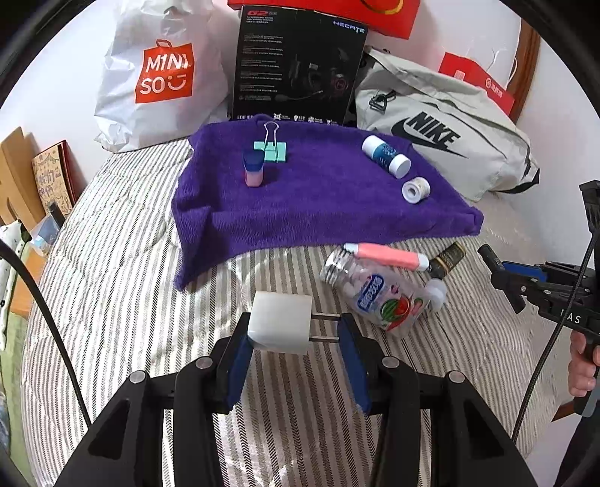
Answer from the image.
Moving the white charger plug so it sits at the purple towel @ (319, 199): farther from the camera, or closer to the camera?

Farther.

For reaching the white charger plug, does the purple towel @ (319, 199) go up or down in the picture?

Down.

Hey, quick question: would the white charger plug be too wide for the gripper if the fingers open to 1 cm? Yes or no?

Yes.

